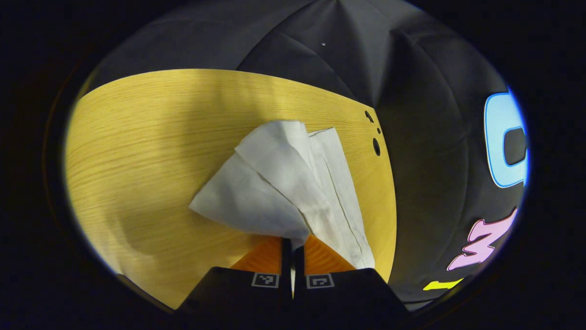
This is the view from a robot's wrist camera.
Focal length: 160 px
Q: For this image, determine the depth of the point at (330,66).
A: The camera is 430 mm from the point at (330,66).
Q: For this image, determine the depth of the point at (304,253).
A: The camera is 90 mm from the point at (304,253).
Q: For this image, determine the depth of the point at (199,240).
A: The camera is 81 mm from the point at (199,240).
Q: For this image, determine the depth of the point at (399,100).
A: The camera is 385 mm from the point at (399,100).
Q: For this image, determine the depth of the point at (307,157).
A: The camera is 159 mm from the point at (307,157).
